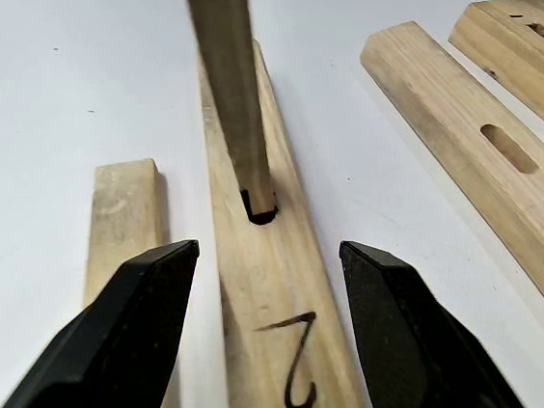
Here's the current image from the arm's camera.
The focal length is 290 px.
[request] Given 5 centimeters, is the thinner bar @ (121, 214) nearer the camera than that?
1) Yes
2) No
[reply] 2
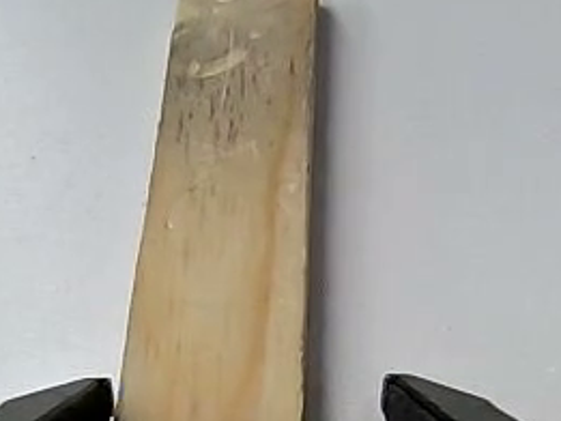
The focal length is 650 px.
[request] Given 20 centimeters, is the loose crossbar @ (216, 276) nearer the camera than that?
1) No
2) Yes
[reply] 2
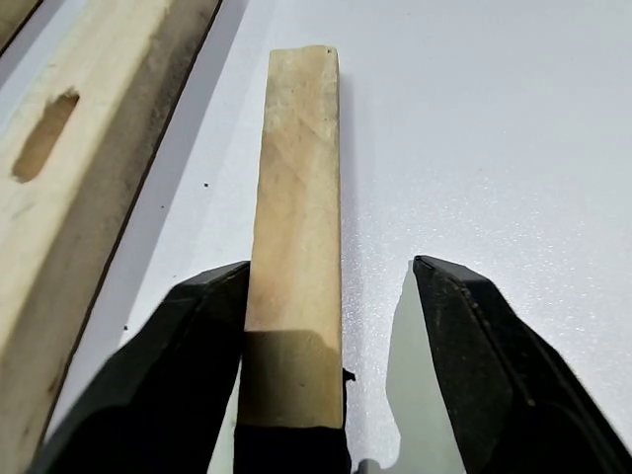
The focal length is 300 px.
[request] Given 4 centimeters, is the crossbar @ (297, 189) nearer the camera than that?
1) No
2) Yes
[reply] 1
